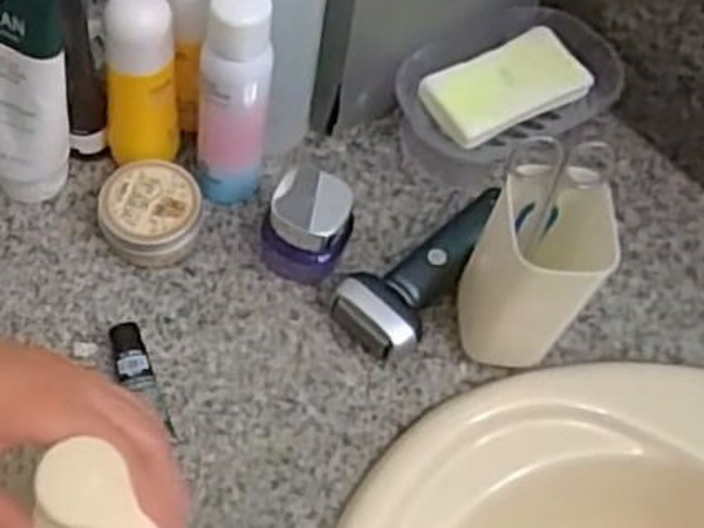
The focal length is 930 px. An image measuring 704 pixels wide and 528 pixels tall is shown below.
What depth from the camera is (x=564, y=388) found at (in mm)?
601

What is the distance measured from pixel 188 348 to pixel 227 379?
33mm

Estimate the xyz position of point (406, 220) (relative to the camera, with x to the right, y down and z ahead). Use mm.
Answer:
(34, -30, 661)

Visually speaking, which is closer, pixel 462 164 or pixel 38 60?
pixel 38 60

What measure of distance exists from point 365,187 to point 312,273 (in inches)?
3.75

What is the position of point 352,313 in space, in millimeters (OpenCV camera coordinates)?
(-3, 31, 592)

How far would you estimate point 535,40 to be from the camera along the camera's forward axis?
70.1 centimetres

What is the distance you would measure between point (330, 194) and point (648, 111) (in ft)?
0.804

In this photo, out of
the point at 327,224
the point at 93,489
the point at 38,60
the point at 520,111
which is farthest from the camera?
the point at 520,111

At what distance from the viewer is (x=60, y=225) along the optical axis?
61.4 centimetres

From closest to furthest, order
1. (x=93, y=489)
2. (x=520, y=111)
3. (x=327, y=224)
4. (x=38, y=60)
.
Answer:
1. (x=93, y=489)
2. (x=38, y=60)
3. (x=327, y=224)
4. (x=520, y=111)

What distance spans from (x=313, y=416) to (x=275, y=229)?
117mm

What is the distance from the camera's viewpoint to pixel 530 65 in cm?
69.0

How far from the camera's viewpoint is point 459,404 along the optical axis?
590 mm

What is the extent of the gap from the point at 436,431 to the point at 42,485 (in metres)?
0.297

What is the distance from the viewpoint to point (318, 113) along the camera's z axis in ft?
2.199

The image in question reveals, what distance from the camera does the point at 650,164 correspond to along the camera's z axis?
71.3cm

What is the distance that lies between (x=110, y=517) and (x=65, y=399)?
0.161ft

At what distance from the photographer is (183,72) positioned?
2.006 feet

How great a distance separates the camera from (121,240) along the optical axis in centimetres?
58.1

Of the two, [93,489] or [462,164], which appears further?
[462,164]

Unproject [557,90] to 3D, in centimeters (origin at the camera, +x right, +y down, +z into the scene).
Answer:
(13.4, -11.9, 68.4)
